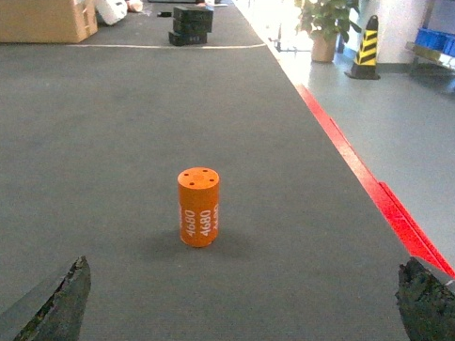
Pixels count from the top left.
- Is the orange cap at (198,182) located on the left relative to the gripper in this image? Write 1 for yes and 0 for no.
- 1
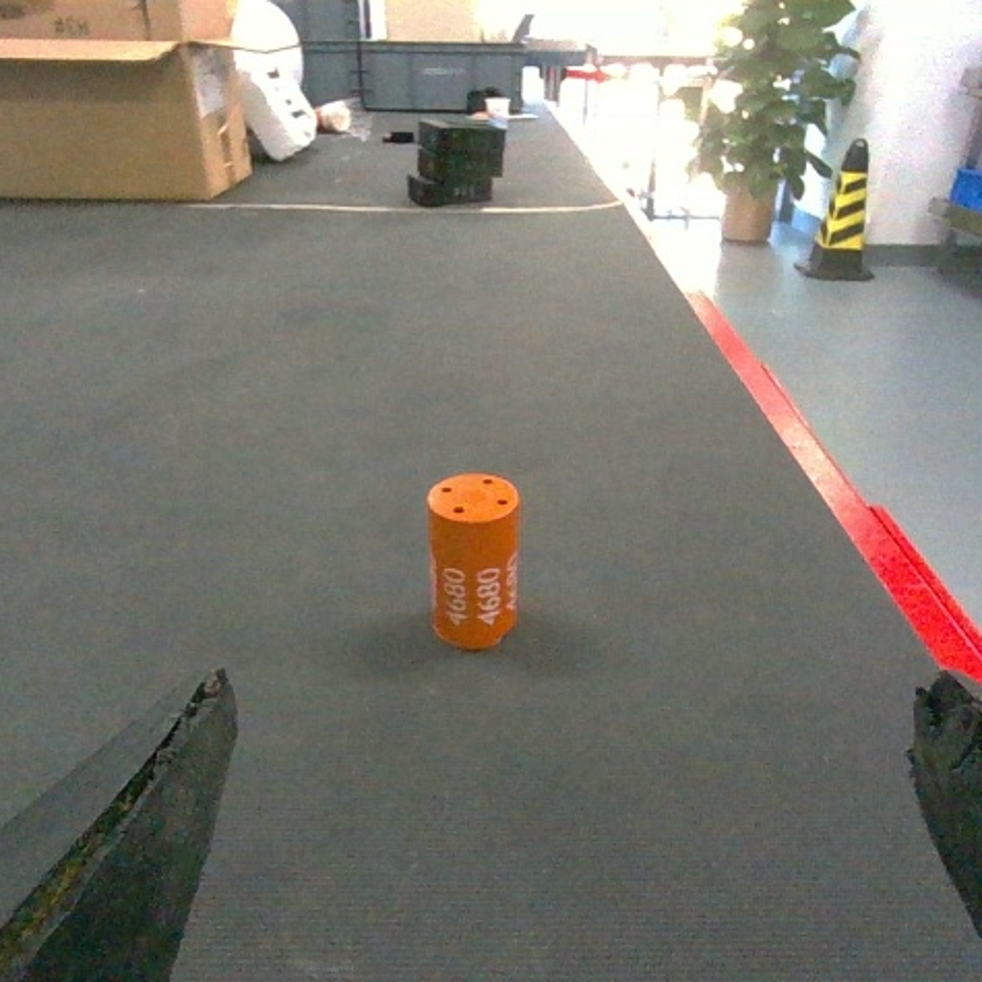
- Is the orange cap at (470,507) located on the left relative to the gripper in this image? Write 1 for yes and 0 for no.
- 1
